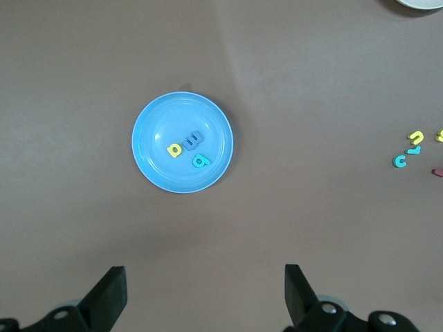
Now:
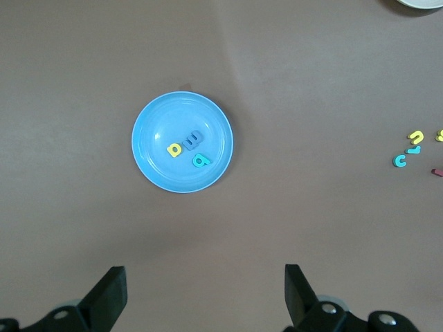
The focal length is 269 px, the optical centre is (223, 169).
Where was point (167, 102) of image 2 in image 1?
[167, 102]
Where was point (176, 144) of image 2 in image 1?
[176, 145]
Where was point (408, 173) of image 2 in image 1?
[408, 174]
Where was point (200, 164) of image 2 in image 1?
[200, 165]
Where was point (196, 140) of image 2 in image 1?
[196, 140]
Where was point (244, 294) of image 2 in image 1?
[244, 295]
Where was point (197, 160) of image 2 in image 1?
[197, 160]
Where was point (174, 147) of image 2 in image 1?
[174, 148]
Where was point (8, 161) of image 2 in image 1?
[8, 161]
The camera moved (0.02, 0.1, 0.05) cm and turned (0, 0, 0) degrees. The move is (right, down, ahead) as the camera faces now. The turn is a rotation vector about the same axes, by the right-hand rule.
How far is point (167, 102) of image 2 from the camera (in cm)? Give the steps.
In image 1: (167, 102)
Lens distortion: small
With the camera's turn undone = (167, 102) rotated by (0, 0, 0) degrees = (167, 102)
Disparity in x = 167 − 167 = 0 px, too small to triangulate
Depth ≈ 52.0 cm
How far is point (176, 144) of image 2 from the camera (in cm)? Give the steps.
In image 1: (176, 145)
Lens distortion: small
With the camera's turn undone = (176, 145) rotated by (0, 0, 0) degrees = (176, 145)
Disparity in y = 145 − 144 = 1 px, too small to triangulate
Depth ≈ 53.8 cm
